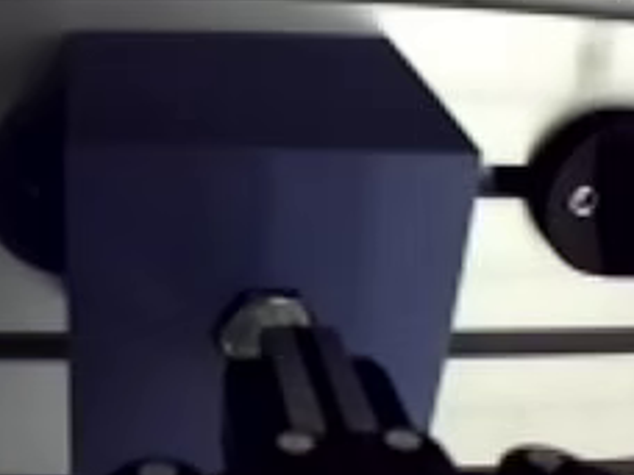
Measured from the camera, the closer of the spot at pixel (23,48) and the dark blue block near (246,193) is the dark blue block near (246,193).
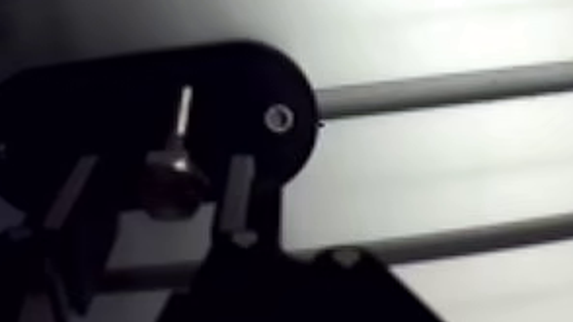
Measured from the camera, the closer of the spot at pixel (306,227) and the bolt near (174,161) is the bolt near (174,161).
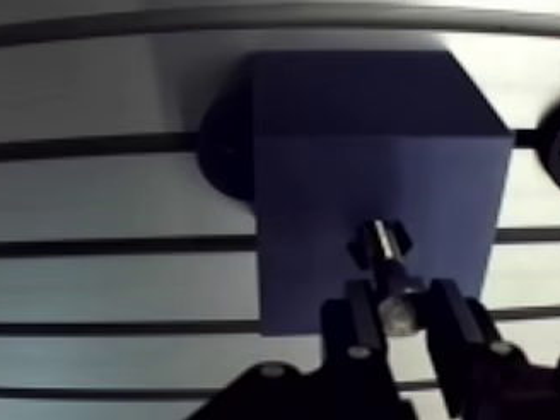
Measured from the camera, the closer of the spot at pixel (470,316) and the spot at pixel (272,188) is the spot at pixel (470,316).
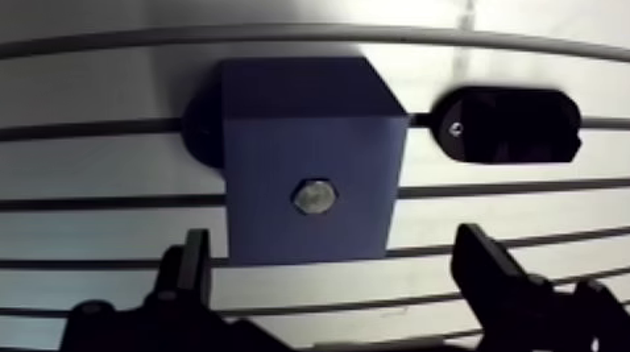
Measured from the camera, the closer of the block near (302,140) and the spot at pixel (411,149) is the block near (302,140).
